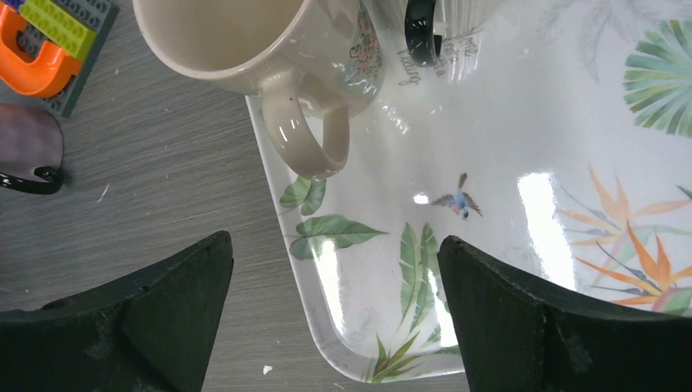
Question: Kindly provide the distance between point x=574, y=29 and point x=286, y=349. In millimeters, please.
Answer: ~310 mm.

Question: Kindly provide the distance between point x=457, y=199 and point x=274, y=94. In millimeters, please.
Answer: ~152 mm.

Question: Kindly provide the distance between point x=380, y=119 and point x=378, y=359. In millimeters, please.
Answer: ~179 mm.

Question: distance from camera to point x=413, y=296 (millimeters)?
Answer: ~255 mm.

Question: Is point x=286, y=349 further away from the camera than point x=574, y=29?
Answer: Yep.

